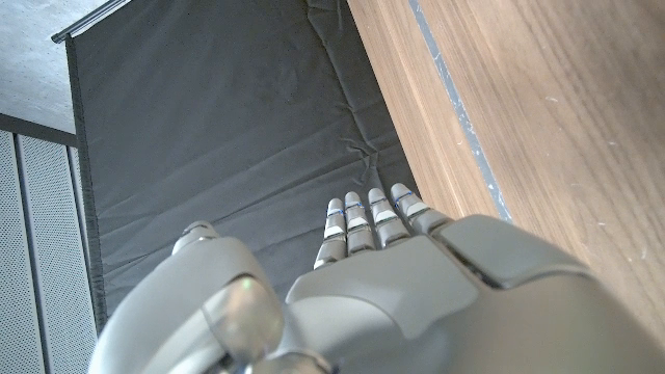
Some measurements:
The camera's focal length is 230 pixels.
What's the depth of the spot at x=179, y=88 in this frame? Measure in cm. 65.6 centimetres
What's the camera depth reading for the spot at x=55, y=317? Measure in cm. 101.8 centimetres
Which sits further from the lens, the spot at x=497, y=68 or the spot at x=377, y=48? the spot at x=377, y=48
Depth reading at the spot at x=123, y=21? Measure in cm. 73.3 centimetres
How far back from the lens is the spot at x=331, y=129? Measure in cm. 56.0 centimetres
